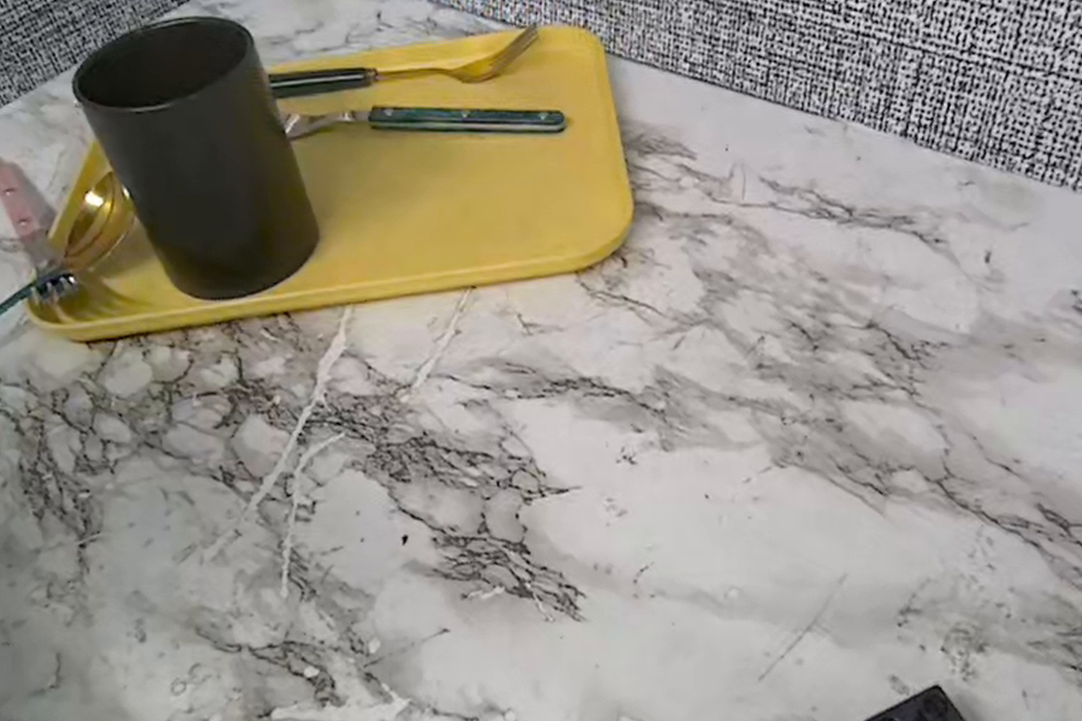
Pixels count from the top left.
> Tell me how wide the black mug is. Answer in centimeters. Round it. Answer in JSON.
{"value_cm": 8}
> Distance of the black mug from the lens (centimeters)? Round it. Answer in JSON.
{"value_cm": 42}
